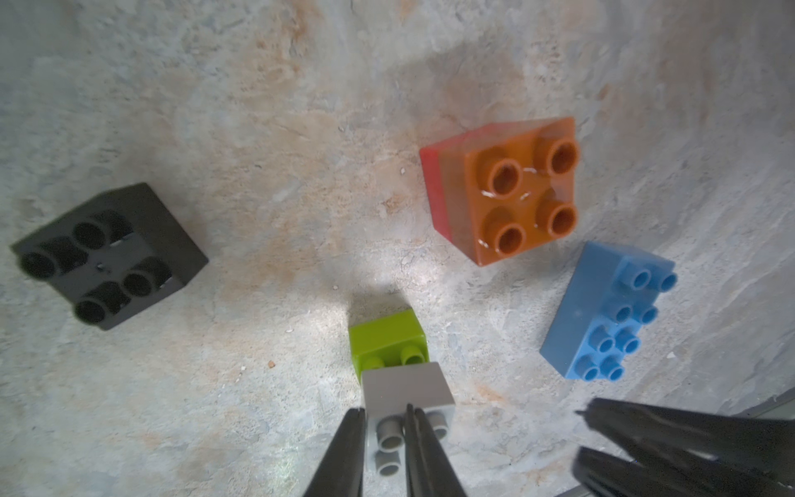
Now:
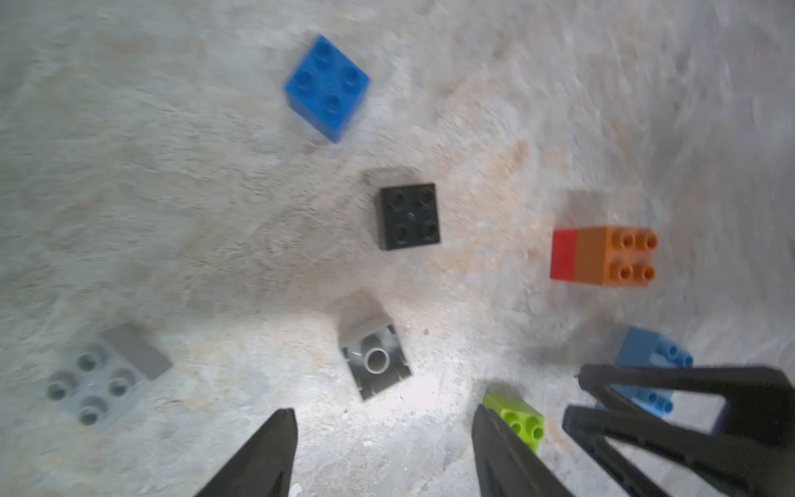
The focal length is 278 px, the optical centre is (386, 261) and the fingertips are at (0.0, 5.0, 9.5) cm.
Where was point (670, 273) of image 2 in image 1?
[660, 130]
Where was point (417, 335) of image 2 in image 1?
[261, 372]
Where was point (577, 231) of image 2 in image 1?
[439, 154]
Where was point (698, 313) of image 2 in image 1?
[708, 178]
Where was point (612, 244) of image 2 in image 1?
[479, 188]
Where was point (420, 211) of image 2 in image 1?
[112, 255]
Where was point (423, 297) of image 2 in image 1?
[244, 330]
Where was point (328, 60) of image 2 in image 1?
out of view
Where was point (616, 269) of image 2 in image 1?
[492, 238]
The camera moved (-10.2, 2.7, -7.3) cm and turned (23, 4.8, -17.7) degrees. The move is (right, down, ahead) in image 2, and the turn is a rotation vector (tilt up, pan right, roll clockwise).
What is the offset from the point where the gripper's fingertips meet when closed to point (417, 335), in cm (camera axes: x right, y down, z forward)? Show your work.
Same point in image 1: (261, 372)
Lens distortion: small
With the camera's turn undone = (261, 372) rotated by (-23, -4.8, 17.7) degrees = (134, 476)
Shift in x = 134 - 417 = -283 px
Pixels from centre = 134 - 386 = -252 px
Depth = (focal length * move right - pixels from centre * move ahead) / shift = (278 * (-10.2) - (-252) * (-7.3)) / (-283) = (-2835.6 - 1839.6) / (-283) = -4675.2 / (-283) = 16.5 cm
Right of the camera: about 1.8 cm
Down from the camera: about 4.1 cm
Offset = (right, down, depth) - fingertips = (1.8, 4.1, 16.5) - (0.0, 5.0, 9.5) = (1.8, -0.9, 7.0) cm
Would closing now pinch that exact spot? no
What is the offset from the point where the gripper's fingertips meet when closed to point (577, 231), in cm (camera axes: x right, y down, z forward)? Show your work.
Same point in image 1: (439, 154)
Lens distortion: small
With the camera's turn undone = (439, 154) rotated by (-23, -4.8, 17.7) degrees = (424, 285)
Shift in x = 424 - 577 = -153 px
Pixels from centre = 424 - 386 = 38 px
Depth = (focal length * move right - pixels from centre * move ahead) / shift = (278 * (-10.2) - 38 * (-7.3)) / (-153) = (-2835.6 - (-277.4)) / (-153) = -2558.2 / (-153) = 16.7 cm
Right of the camera: about 11.6 cm
Down from the camera: about -1.7 cm
Offset = (right, down, depth) - fingertips = (11.6, -1.7, 16.7) - (0.0, 5.0, 9.5) = (11.6, -6.7, 7.2) cm
Would closing now pinch that exact spot? no
